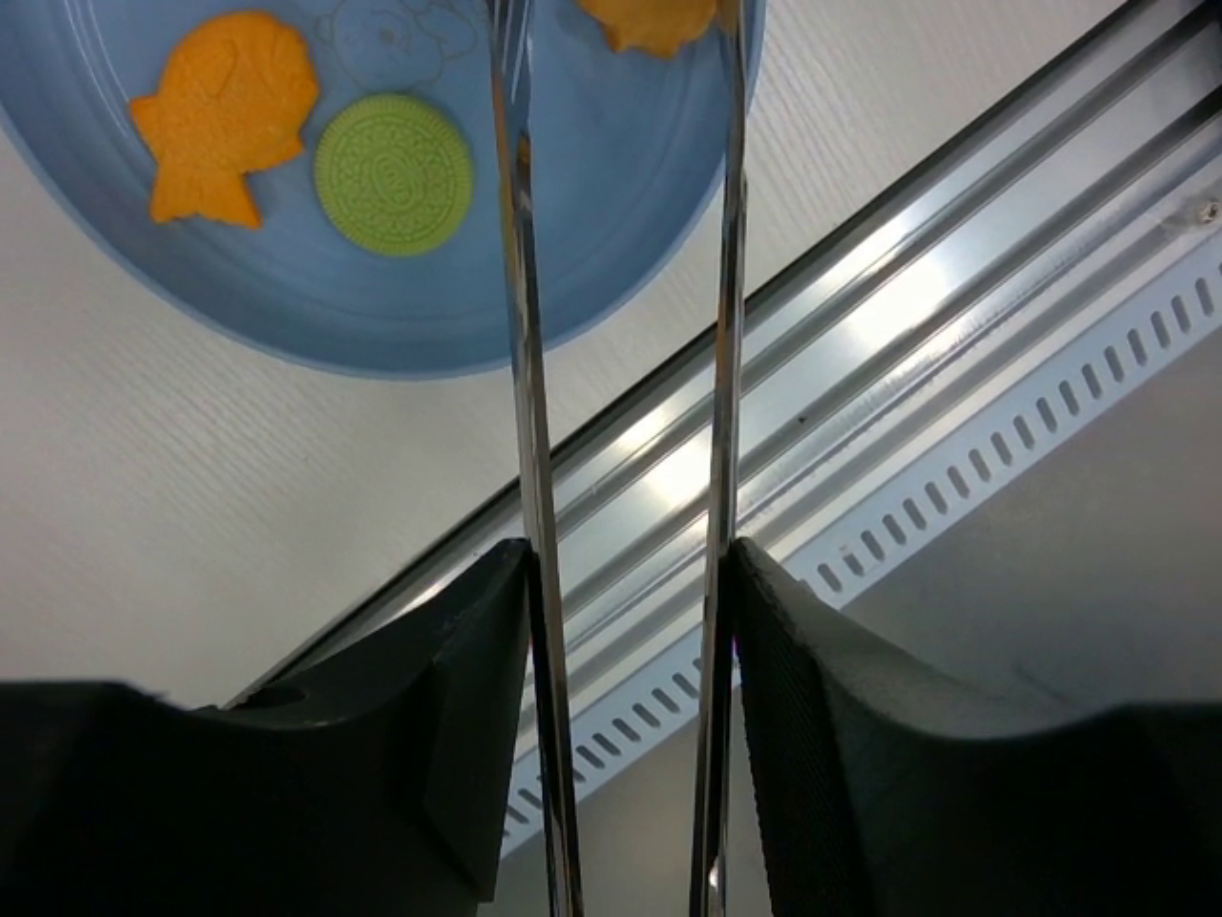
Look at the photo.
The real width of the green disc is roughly 4 cm.
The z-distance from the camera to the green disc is 21 cm.
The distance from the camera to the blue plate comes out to 23 cm.
